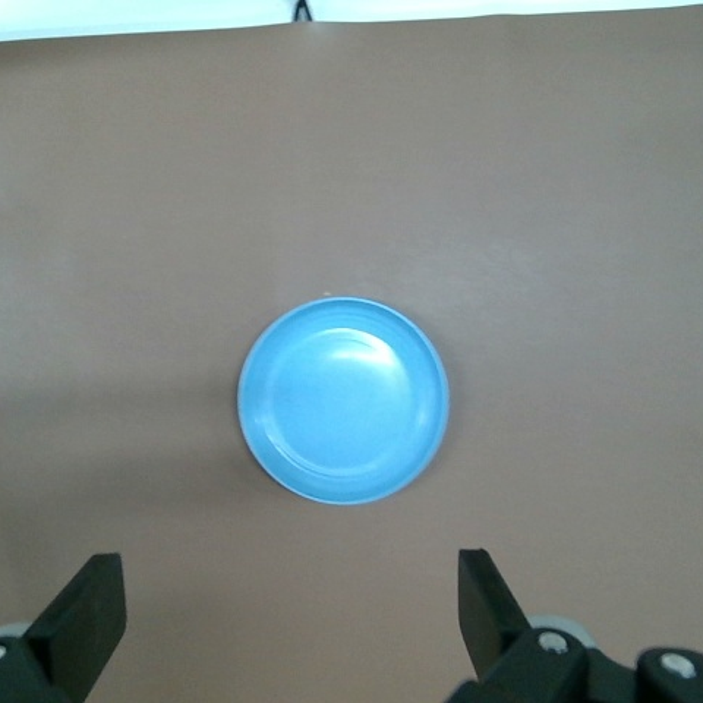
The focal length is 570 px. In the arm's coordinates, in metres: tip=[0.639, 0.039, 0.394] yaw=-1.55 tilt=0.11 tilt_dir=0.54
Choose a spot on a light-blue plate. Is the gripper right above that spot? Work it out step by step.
Light-blue plate: at (343, 394)
Spot straight below the gripper: (336, 407)
Gap right in the picture ≈ 0.007 m
Gap up in the picture ≈ 0.013 m
Picture right, in the arm's axes = (cos(yaw), sin(yaw)) = (cos(-1.55), sin(-1.55)) = (0.021, -1.000)
Picture up, in the arm's axes = (-sin(yaw), cos(yaw)) = (1.000, 0.021)
Move = gap right * picture right + gap up * picture up = 0.007 * (0.021, -1.000) + 0.013 * (1.000, 0.021) = (0.013, -0.007) m
Target = tip + move = (0.639, 0.039) + (0.013, -0.007) = (0.652, 0.032) m
Length of the move = sqrt(0.013^2 + (-0.007)^2) = 0.015 m
Lined up (within 0.02 m)? 0.015 < 0.02, so yes
